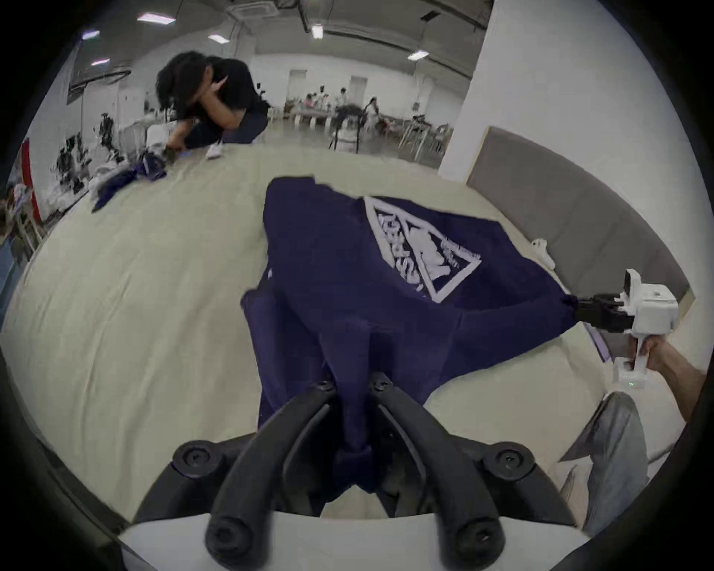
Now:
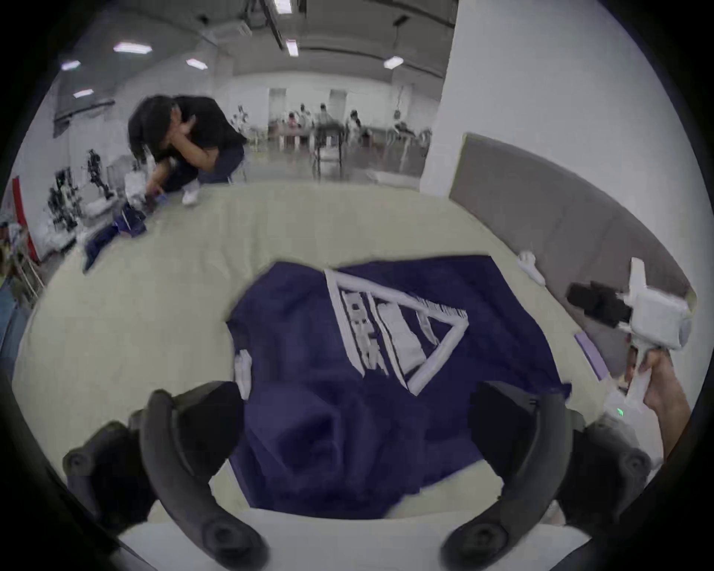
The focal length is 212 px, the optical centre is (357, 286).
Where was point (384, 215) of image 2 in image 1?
[409, 185]
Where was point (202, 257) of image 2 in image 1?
[229, 195]
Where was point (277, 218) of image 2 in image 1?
[306, 172]
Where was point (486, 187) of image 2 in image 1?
[504, 176]
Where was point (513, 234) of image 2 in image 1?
[528, 222]
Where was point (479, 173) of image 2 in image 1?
[499, 163]
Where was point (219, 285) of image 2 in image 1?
[248, 217]
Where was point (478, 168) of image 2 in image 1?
[498, 158]
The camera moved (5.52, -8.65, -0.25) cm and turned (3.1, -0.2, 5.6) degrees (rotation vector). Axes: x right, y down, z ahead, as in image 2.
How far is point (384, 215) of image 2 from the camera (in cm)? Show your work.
In image 1: (409, 185)
Lens distortion: too large to triangulate
Estimated depth ≈ 67.1 cm
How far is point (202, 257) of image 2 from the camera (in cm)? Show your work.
In image 1: (229, 195)
Lens distortion: too large to triangulate
Estimated depth ≈ 40.4 cm
